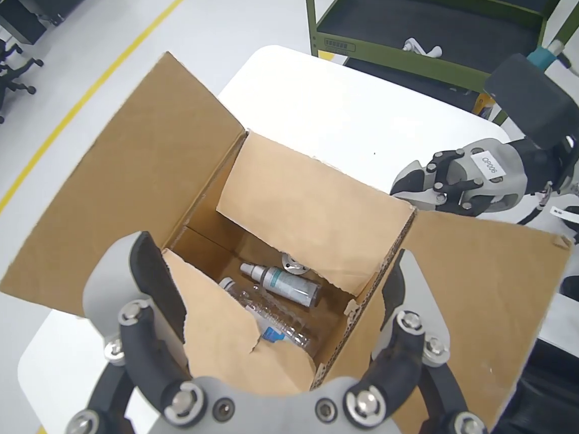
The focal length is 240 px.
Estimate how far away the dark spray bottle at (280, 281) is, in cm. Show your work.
Actual size ≈ 14.1 cm
Endpoints: (241, 265), (318, 297)
Apparent size = √((318 − 241)² + (297 − 265)²) = 83 px
Depth = focal length × actual size / apparent size = 240 × 14.1 / 83 = 40.8 cm
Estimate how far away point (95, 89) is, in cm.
166.0
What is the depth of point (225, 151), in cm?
30.9
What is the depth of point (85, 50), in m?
1.859
